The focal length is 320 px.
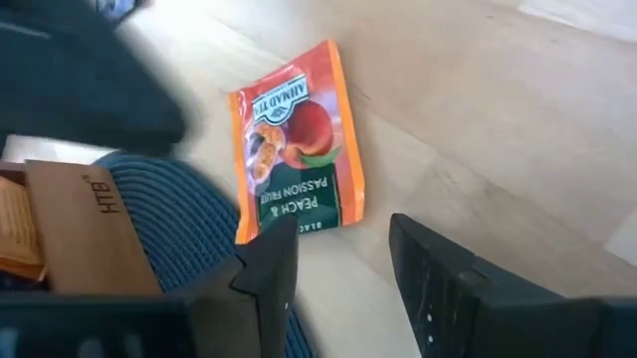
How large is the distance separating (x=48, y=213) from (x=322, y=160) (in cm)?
16.8

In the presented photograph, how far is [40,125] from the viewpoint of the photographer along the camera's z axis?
0.213 feet

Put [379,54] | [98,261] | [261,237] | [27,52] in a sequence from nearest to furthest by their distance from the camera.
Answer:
1. [27,52]
2. [261,237]
3. [379,54]
4. [98,261]

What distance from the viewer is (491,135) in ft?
0.320

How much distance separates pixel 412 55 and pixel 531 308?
0.092m

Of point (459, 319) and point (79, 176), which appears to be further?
point (79, 176)

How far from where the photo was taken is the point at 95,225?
7.73 inches

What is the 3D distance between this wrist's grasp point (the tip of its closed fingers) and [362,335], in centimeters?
3.9

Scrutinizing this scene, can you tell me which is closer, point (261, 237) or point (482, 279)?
point (482, 279)

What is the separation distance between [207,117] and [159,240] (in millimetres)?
80

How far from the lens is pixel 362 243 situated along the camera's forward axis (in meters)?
0.119

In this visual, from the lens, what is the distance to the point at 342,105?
128 millimetres

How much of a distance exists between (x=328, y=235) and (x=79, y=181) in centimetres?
19.0

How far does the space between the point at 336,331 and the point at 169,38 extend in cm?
20.3

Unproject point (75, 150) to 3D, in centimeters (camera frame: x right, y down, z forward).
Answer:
(-22.0, -2.6, 28.9)

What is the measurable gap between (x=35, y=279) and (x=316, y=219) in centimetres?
14.8

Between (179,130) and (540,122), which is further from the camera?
(540,122)

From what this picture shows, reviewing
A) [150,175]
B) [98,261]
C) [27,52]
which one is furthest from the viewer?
[150,175]

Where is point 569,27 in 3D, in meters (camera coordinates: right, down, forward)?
(0.069, -0.042, 0.088)

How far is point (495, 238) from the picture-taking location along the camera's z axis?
9.4 cm

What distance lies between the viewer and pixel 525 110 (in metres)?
0.093

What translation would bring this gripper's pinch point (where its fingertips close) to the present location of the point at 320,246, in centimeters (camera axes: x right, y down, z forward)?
(-1.0, 0.8, 2.0)

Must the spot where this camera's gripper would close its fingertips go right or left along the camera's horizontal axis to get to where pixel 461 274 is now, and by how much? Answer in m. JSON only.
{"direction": "right", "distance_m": 0.019}

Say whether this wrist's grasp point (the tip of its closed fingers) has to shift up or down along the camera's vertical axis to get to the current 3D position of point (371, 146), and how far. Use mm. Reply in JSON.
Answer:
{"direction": "up", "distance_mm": 31}

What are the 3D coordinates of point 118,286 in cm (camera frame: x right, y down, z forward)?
(-10.9, 5.9, 17.4)

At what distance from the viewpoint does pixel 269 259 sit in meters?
0.072

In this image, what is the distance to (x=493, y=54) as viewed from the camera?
0.099 meters
